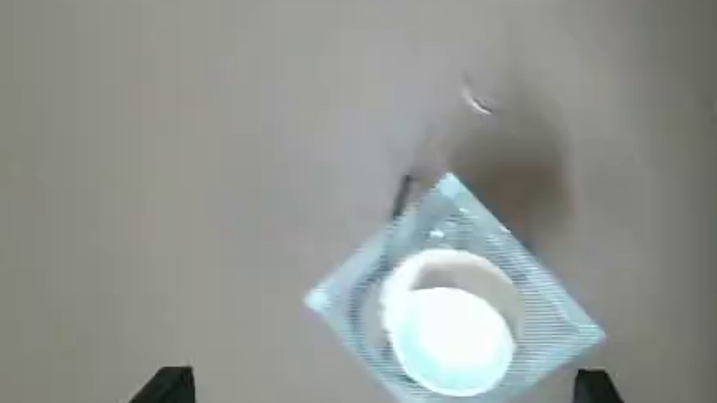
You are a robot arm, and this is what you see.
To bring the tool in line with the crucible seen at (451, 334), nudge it right.
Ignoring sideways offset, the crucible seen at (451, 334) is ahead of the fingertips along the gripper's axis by 19 cm.
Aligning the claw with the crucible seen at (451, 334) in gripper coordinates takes 2 cm right and 6 cm down.
